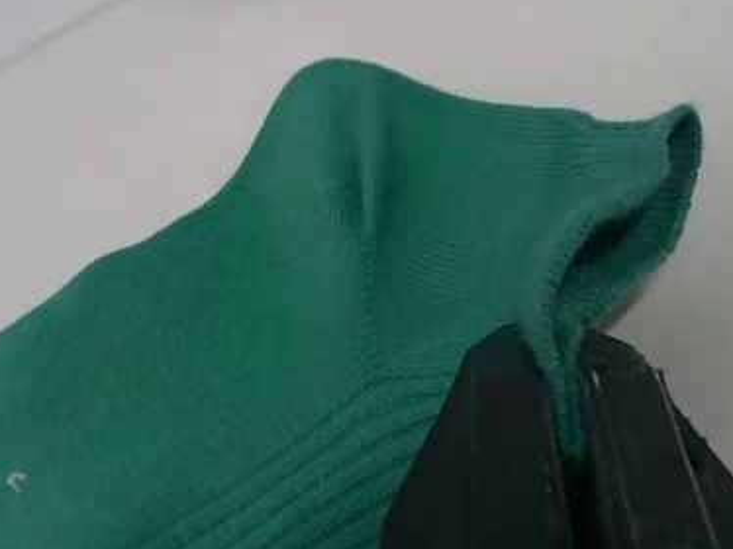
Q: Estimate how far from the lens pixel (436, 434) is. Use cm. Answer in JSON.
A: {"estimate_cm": 7.1}
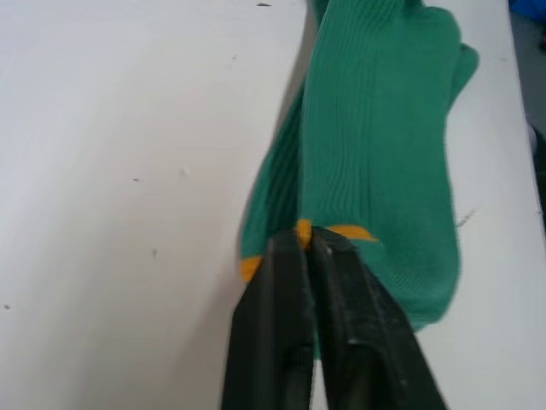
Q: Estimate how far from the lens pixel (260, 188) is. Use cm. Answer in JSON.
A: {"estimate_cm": 12.3}
